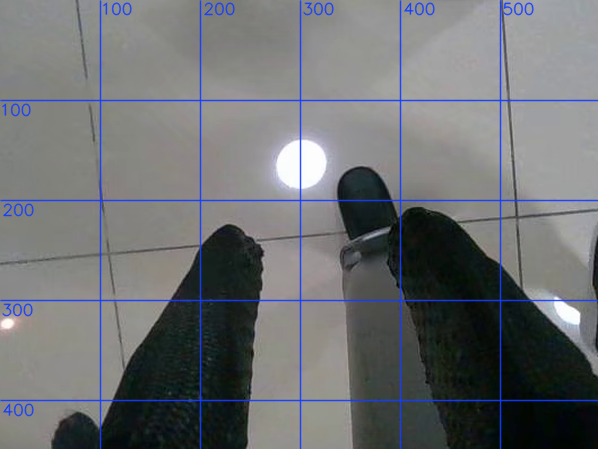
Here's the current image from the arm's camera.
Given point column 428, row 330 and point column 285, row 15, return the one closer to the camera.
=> Point column 428, row 330.
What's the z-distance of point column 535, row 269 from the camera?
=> 0.641 m.
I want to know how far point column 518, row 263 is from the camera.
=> 0.641 m.
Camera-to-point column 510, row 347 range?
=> 0.064 m.
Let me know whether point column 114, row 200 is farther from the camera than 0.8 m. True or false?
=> False.
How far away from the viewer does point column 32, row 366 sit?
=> 0.687 m.
